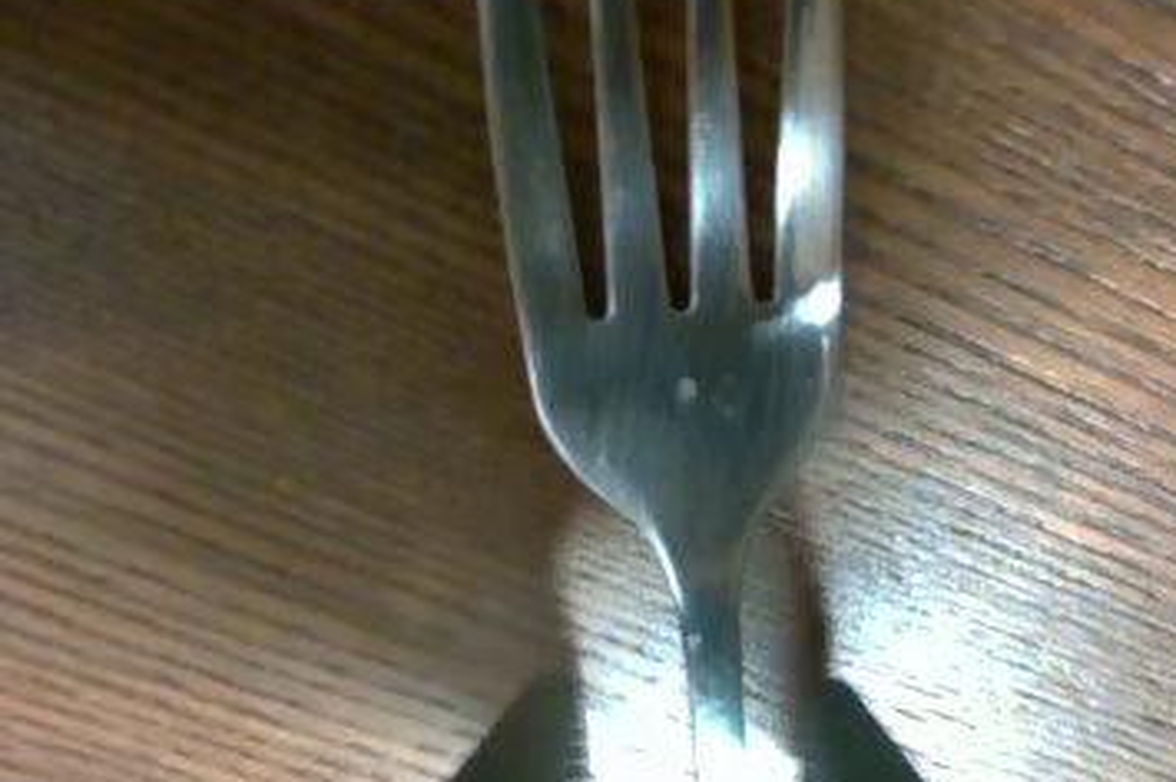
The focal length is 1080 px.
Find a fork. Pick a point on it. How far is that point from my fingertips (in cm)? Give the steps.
Where the fingertips would meet: pixel (677, 729), depth ≈ 9.5 cm
Fork: pixel (684, 392), depth ≈ 8.7 cm
Forward = object depth − fingertip depth = 8.7 − 9.5 = -0.8 cm
Right of the fingertips ≈ 0.1 cm
Down from the fingertips ≈ -3.0 cm
Distance = √(forward² + right² + down²) = √((-0.8)² + 0.1² + (-3.0)²) = 3.1 cm
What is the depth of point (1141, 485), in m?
0.094
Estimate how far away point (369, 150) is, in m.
0.081
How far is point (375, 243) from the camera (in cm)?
8.4
